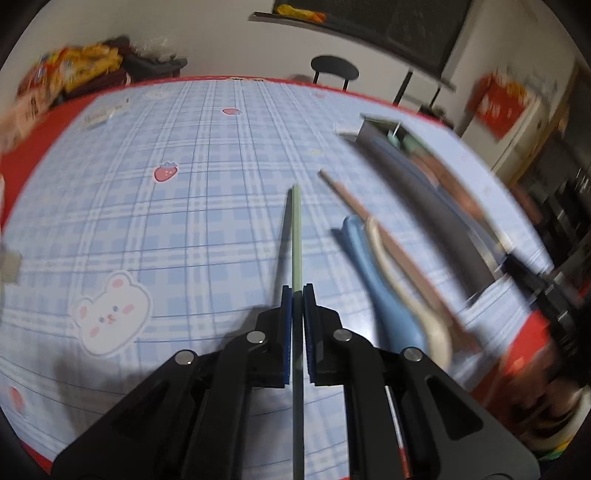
<question>Who is nearer to the camera, the surface at (379, 370) or the surface at (324, 143)? Answer in a sentence.</question>
<answer>In this photo, of the surface at (379, 370) and the surface at (324, 143), the one closer to the camera is the surface at (379, 370).</answer>
<question>What is the Euclidean distance between the surface at (324, 143) and the surface at (449, 146)? A rough figure will do. Answer in a sentence.</question>
<answer>The 3D distance between the surface at (324, 143) and the surface at (449, 146) comes to 46cm.</answer>
<question>What distance separates the surface at (260, 113) from the surface at (243, 240)? A rough figure will do. Answer in a sentence.</question>
<answer>From the surface at (260, 113) to the surface at (243, 240) it is 23cm.</answer>
<question>How far does the camera sit from the surface at (449, 146)? A rough figure will do. Answer in a sentence.</question>
<answer>The distance from the camera to the surface at (449, 146) is 49cm.</answer>
<question>Roughly how far is the surface at (148, 247) from the surface at (361, 132) in the actual scene? A rough figure will do. Answer in a sentence.</question>
<answer>The 3D distance between the surface at (148, 247) and the surface at (361, 132) comes to 31cm.</answer>
<question>If I'm looking through this camera, how far away is the surface at (243, 240)? A rough figure will do. Answer in a sentence.</question>
<answer>Seen from the camera, the surface at (243, 240) lies at a depth of 17cm.</answer>
